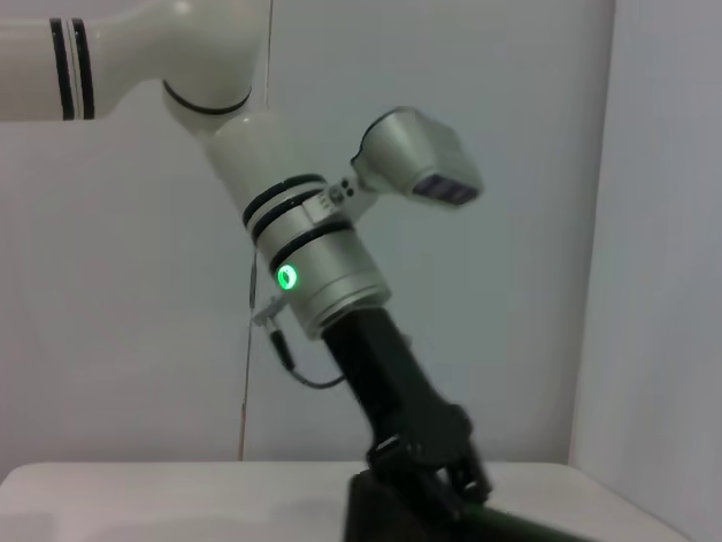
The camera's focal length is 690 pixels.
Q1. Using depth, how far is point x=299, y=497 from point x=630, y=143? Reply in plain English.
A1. As the crow flies, point x=299, y=497 to point x=630, y=143 is 49.2 cm.

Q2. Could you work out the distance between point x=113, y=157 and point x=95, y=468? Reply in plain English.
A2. Point x=113, y=157 and point x=95, y=468 are 29.9 cm apart.

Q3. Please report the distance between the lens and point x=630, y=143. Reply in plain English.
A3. From the lens, point x=630, y=143 is about 73.5 cm away.

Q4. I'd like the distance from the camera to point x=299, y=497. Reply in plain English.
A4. Relative to the camera, point x=299, y=497 sits at a depth of 65.4 cm.

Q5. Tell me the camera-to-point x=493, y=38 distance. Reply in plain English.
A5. Along the camera's viewing axis, point x=493, y=38 is 73.3 cm out.

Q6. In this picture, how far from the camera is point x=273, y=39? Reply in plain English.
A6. Point x=273, y=39 has a depth from the camera of 67.9 cm.

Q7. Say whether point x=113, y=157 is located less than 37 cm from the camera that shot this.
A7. no

